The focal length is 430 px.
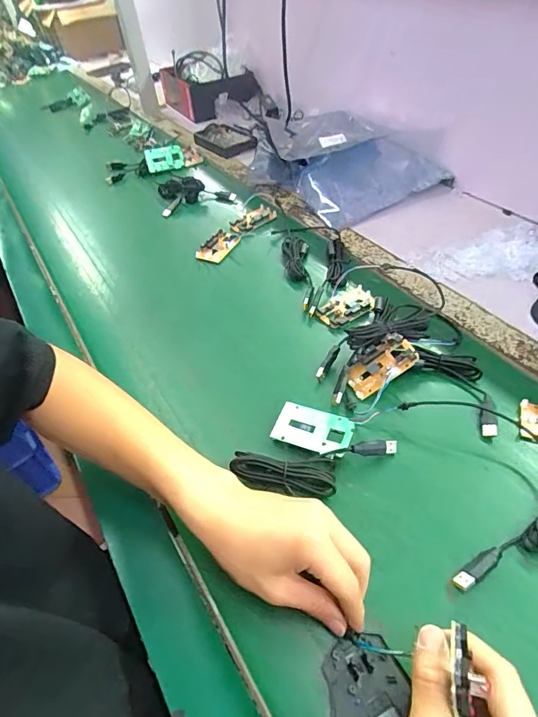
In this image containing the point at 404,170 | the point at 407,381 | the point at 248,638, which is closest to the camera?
the point at 248,638

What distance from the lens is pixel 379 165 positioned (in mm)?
796

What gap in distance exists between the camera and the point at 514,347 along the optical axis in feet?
1.666

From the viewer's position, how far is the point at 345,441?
42.1 centimetres

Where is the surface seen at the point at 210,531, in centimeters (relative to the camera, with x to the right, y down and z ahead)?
(-4.3, 12.7, 31.3)

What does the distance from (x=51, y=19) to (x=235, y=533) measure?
2850 millimetres

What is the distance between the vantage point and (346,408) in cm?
47.0

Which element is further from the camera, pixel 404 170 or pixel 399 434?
pixel 404 170

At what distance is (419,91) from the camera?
0.966m

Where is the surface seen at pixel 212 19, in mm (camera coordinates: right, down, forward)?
(-190, -1139, 1430)

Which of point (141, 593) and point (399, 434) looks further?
point (399, 434)

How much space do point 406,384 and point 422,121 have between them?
2.795ft

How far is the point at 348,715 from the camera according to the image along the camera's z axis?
28.8 centimetres

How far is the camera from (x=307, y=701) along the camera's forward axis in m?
0.297

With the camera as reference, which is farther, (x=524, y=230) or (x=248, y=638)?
(x=524, y=230)

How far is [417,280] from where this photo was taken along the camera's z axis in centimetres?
60.2

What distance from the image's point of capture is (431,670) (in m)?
0.238

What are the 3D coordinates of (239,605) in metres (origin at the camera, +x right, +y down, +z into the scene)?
(-0.024, 0.200, 0.344)

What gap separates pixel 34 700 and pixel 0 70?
256.1cm

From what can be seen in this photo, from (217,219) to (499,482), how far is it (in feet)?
2.124

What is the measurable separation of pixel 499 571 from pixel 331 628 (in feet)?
0.493

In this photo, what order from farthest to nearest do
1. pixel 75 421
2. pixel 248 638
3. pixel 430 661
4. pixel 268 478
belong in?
1. pixel 268 478
2. pixel 75 421
3. pixel 248 638
4. pixel 430 661

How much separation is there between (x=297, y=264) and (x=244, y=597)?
1.516 feet
